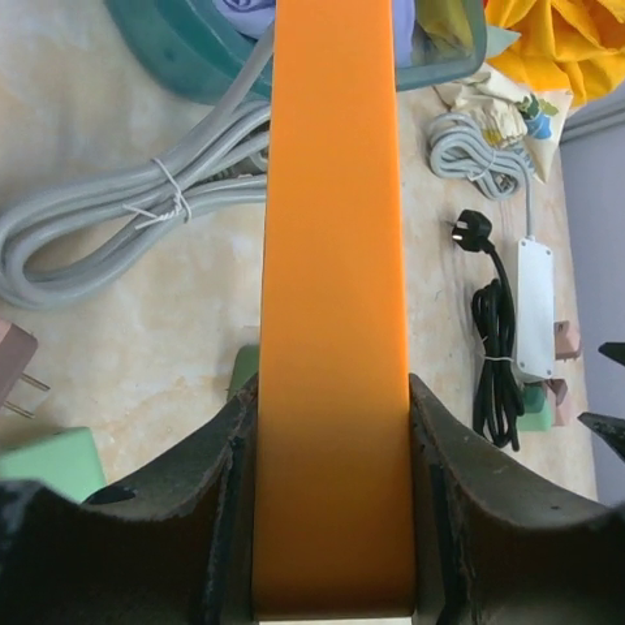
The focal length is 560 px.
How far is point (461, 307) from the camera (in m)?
0.56
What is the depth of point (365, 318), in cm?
11.7
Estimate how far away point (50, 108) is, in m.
0.27
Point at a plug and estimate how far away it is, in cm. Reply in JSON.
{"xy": [470, 233], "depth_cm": 56.5}
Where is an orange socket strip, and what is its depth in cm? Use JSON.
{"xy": [332, 491], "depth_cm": 10.8}
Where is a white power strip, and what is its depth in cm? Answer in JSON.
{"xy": [531, 266], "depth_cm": 63.2}
